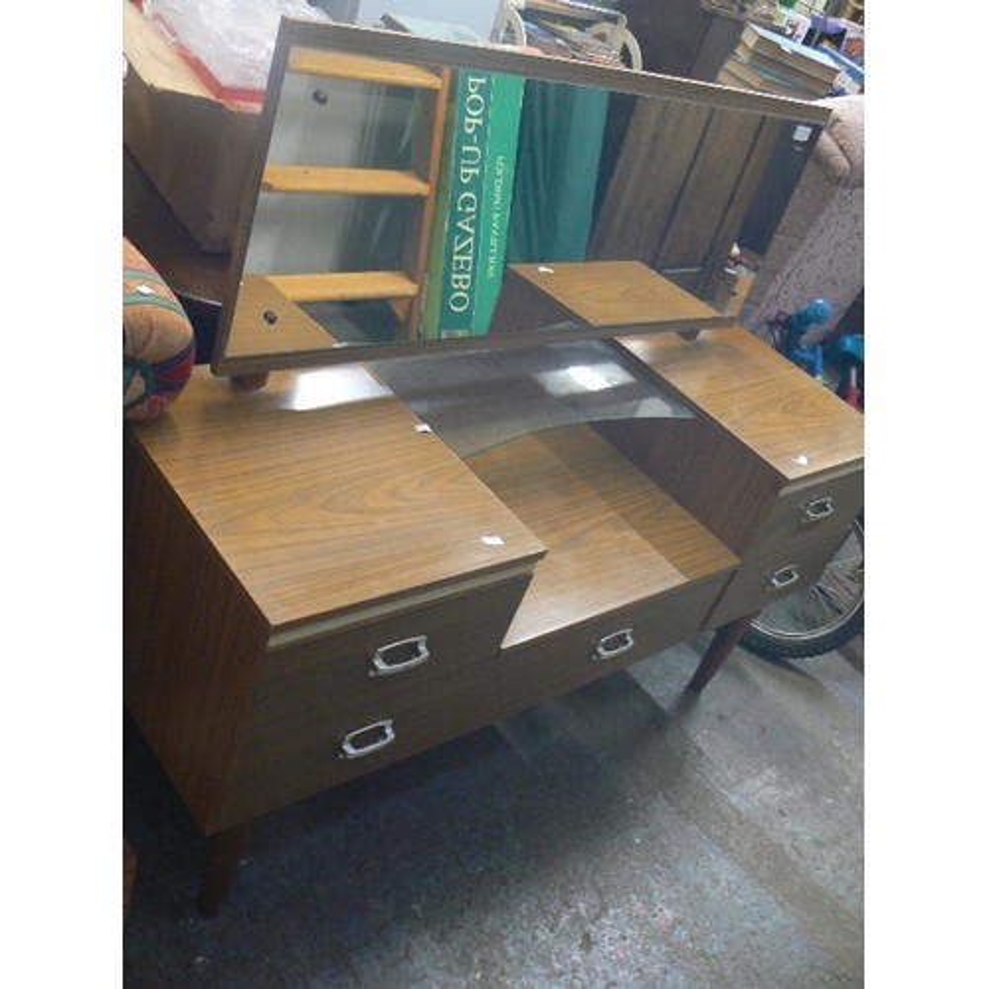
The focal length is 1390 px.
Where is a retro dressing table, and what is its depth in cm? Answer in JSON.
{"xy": [457, 513], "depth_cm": 220.5}
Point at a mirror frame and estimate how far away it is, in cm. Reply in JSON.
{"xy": [459, 60], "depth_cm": 213.6}
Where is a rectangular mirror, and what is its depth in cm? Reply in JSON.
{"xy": [491, 198], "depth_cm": 233.8}
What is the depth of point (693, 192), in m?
2.697
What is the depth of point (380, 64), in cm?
207.0
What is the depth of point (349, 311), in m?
2.274
